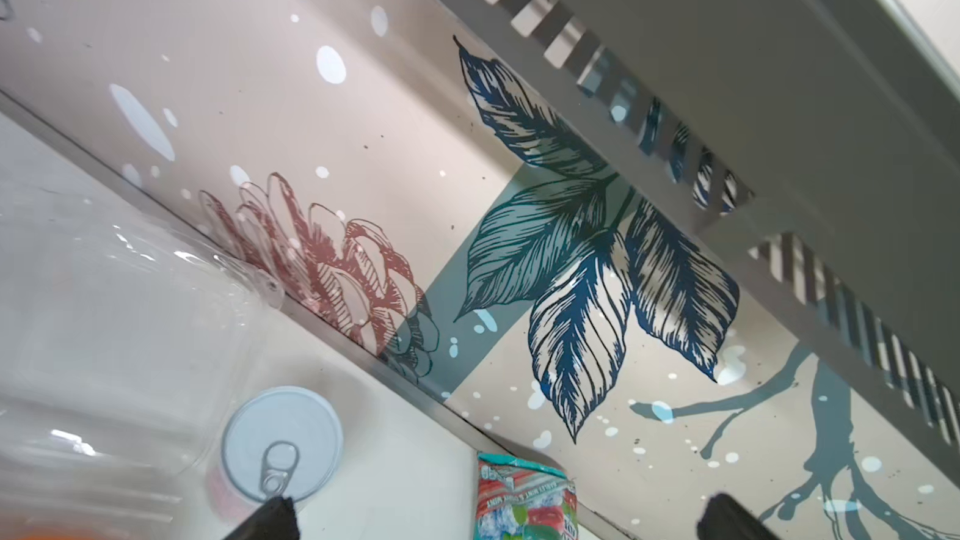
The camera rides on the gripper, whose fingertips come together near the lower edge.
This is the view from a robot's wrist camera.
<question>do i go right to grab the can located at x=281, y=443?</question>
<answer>nope</answer>
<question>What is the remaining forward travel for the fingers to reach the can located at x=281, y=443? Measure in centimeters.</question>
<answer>13.6</answer>
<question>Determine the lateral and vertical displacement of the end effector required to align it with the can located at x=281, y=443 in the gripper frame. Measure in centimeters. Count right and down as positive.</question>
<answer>-14.7, 12.4</answer>
